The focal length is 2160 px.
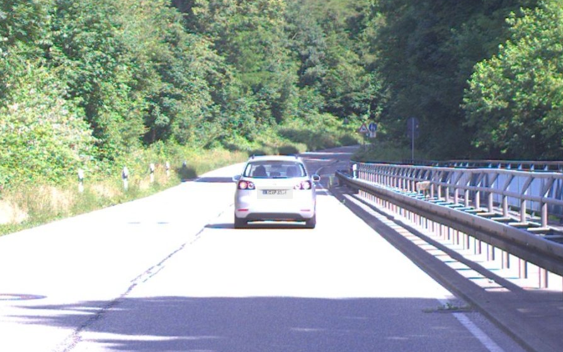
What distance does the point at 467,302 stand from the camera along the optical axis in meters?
20.1

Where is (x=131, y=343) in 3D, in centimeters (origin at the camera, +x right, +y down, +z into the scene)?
(-108, 120, 1558)

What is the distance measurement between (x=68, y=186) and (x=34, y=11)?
8.92 meters

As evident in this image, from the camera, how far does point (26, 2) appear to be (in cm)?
4588

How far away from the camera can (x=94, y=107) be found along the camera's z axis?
74925 mm

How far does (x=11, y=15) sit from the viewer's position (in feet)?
149

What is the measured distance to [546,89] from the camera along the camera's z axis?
70.6 m

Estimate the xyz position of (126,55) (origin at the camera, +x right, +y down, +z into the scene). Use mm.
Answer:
(-5677, -4393, 79324)

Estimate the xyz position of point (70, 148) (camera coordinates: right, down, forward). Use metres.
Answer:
(-6.34, -0.82, 64.72)

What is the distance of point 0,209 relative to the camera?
4271 centimetres

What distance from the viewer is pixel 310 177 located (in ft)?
146

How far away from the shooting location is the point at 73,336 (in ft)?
52.9

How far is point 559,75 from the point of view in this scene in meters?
70.6

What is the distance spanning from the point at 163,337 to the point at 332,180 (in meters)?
28.6
